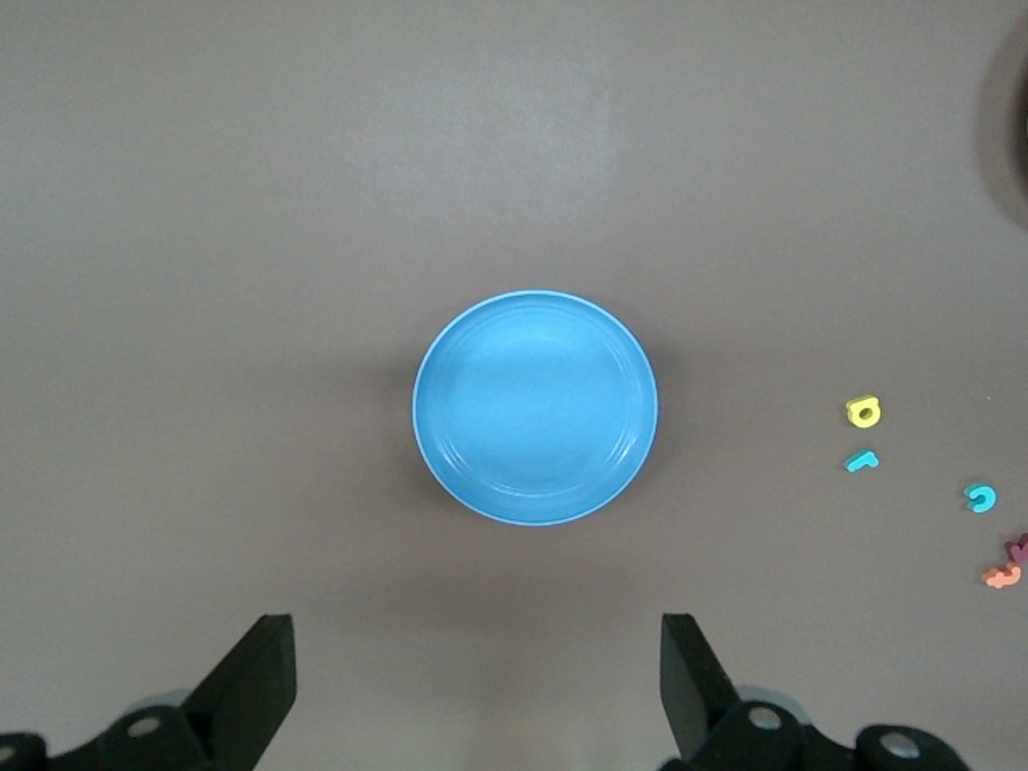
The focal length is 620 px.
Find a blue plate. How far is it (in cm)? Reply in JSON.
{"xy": [537, 386], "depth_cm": 51.8}
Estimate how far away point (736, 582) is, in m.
0.569
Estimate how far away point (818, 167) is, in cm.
48.3
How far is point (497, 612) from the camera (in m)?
0.574
